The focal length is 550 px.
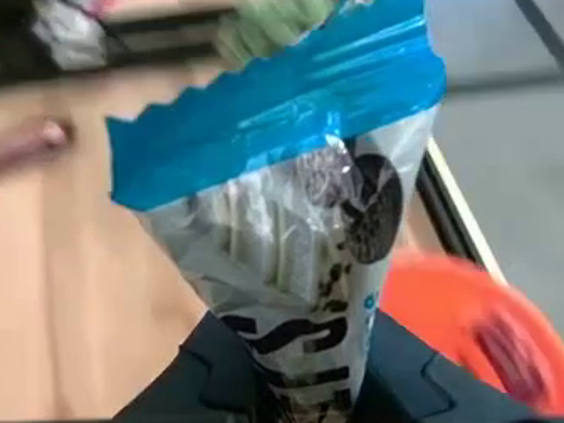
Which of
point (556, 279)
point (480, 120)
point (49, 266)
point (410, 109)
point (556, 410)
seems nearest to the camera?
point (410, 109)

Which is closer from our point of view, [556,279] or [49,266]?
[49,266]

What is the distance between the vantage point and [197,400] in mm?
63

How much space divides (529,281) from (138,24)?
120.2 cm

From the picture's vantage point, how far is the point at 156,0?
0.676m

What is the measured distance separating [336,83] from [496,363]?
1.138ft

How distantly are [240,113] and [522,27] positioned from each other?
221.9cm

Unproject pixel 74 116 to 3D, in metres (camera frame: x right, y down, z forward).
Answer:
(-0.219, -0.100, 0.568)

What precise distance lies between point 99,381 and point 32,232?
158 millimetres

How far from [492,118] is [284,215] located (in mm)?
1832

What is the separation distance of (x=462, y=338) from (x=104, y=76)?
0.456 m

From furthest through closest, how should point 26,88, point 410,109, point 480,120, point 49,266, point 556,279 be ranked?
point 480,120 > point 556,279 > point 26,88 > point 49,266 > point 410,109

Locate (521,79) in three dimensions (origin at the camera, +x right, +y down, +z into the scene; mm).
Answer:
(790, -436, 1853)

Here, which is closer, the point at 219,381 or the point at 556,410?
the point at 219,381

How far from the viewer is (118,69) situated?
60.7 cm

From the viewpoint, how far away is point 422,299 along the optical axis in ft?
1.214

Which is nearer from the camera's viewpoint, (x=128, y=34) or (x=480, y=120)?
(x=128, y=34)

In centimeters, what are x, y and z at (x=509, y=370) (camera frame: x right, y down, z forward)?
(14.5, 10.1, 35.4)

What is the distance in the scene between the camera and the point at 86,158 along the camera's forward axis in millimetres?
539

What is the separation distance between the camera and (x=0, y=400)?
408mm

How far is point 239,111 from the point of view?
0.064m

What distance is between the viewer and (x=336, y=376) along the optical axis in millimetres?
74

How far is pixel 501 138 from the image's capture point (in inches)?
67.14
